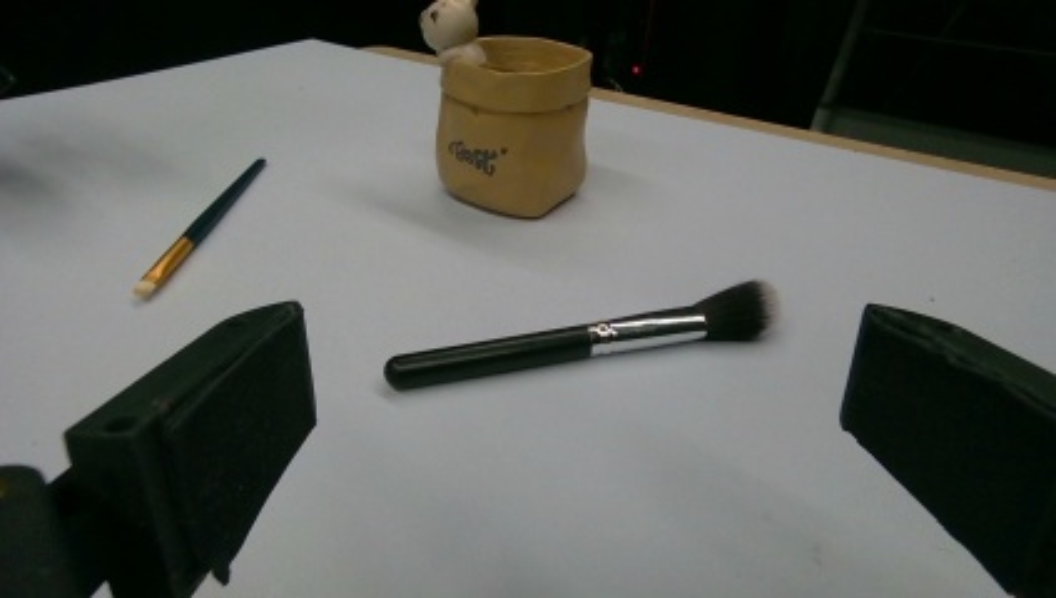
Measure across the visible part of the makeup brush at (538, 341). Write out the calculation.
Physical size ~ 14.2 cm
Edges: (388, 363), (767, 308)
Size in the image = sqrt((767 - 388)**2 + (363 - 308)**2) = 383 px
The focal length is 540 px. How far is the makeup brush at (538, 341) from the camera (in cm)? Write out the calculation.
Depth = focal length * physical size / size in the image = 540 * 14.2 / 383 = 20.0 cm
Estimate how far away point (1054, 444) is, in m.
0.061
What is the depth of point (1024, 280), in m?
0.250
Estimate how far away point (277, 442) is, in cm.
7.6
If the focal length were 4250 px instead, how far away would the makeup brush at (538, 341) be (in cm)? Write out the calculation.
Depth = focal length * physical size / size in the image = 4250 * 14.2 / 383 = 157.6 cm
